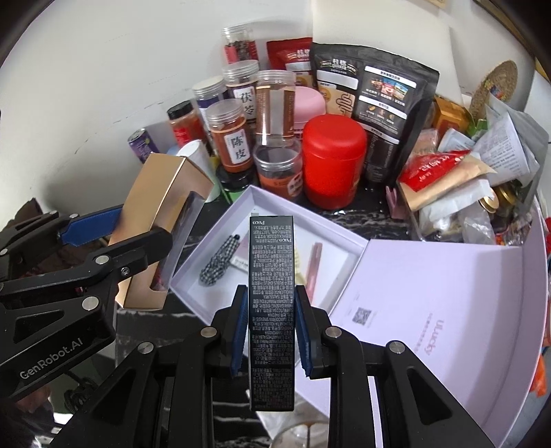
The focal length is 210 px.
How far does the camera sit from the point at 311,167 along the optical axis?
0.316 meters

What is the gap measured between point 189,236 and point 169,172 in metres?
0.306

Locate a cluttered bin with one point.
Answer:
(465, 193)

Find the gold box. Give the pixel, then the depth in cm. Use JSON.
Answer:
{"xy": [162, 214], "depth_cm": 11.2}

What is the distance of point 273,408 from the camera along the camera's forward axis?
0.281ft

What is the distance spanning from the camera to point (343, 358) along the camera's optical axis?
0.061 m

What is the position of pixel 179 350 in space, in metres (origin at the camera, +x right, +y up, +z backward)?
(-0.035, -0.044, -0.067)

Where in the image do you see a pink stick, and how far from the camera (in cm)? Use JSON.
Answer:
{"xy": [313, 269], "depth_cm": 31.9}

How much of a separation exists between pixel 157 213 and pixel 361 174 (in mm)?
369

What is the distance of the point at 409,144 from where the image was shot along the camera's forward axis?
26.2 cm

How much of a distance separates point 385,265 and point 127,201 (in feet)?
0.885

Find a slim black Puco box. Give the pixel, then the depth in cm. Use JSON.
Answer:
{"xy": [271, 310], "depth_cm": 10.4}

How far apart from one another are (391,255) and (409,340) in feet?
0.375

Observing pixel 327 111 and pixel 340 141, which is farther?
pixel 327 111

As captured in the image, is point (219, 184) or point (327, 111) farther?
point (219, 184)

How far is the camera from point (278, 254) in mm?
113

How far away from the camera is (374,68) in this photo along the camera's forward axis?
0.715ft

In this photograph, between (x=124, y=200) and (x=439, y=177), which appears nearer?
(x=439, y=177)

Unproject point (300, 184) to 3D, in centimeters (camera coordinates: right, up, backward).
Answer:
(5.2, 9.2, -37.1)

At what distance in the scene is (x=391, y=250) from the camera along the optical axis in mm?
239

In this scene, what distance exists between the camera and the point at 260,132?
291mm
